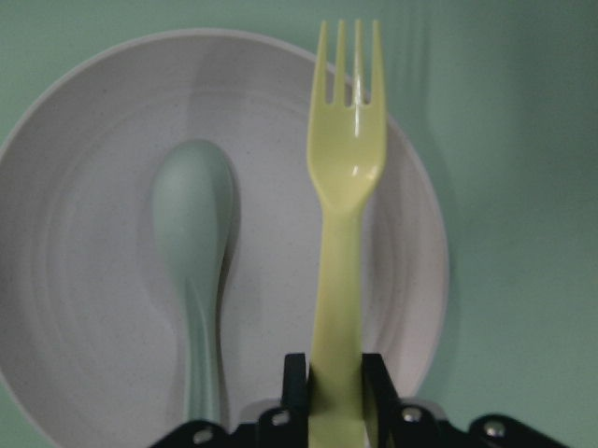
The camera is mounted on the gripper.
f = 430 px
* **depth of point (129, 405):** 20.7 centimeters
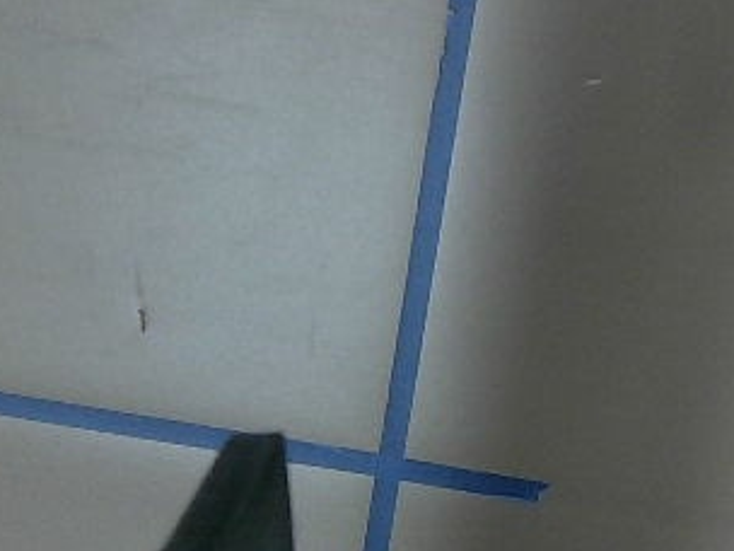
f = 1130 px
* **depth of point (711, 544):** 44.3 centimeters
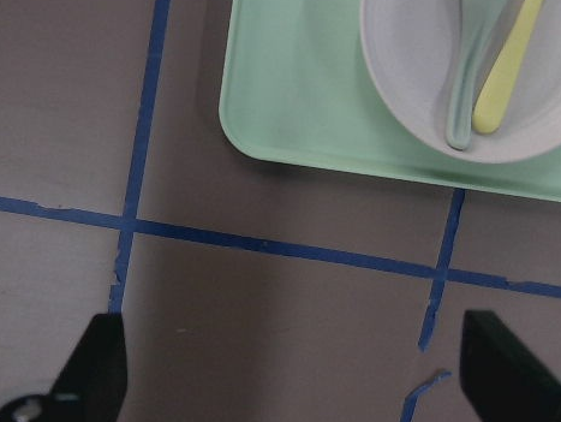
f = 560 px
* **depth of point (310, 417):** 44.3 centimeters
